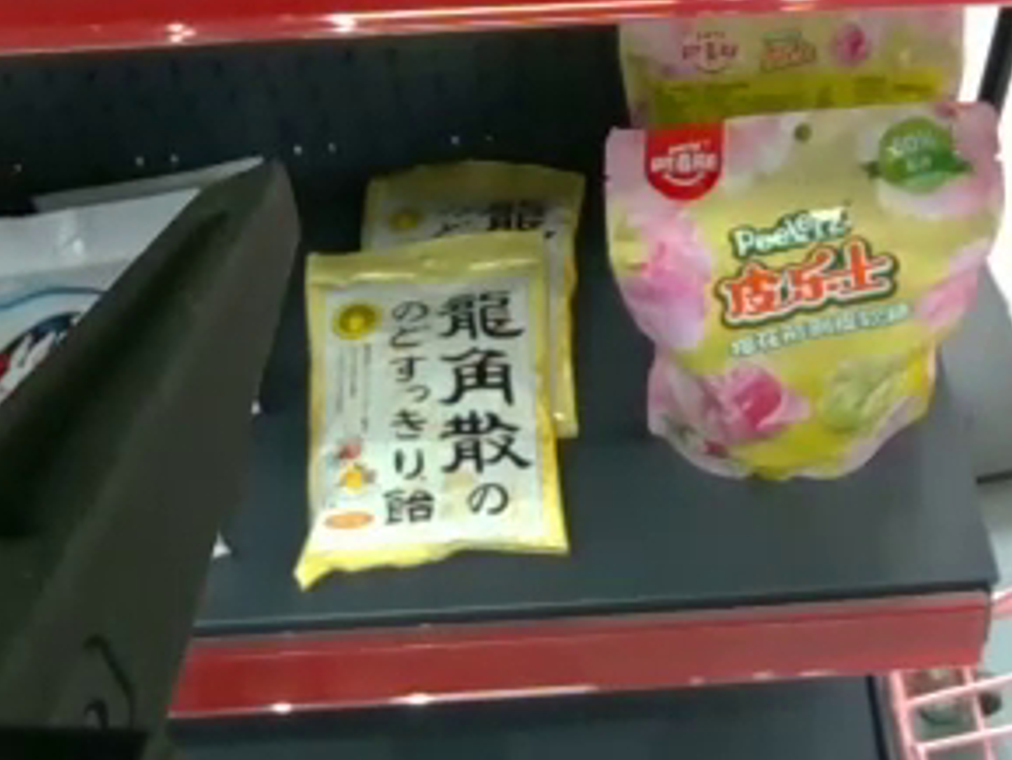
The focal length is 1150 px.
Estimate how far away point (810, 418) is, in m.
0.550
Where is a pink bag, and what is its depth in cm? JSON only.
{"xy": [800, 295], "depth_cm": 50.7}
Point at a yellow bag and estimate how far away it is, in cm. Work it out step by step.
Pixel: (439, 415)
Edges: (308, 416), (546, 399)
Apparent span = √((546 − 308)² + (416 − 399)²) = 239 px
Actual span ≈ 12.2 cm
Depth = focal length × actual span / apparent span = 1150 × 12.2 / 239 = 58.7 cm
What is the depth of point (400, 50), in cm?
65.0
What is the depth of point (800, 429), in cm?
55.3
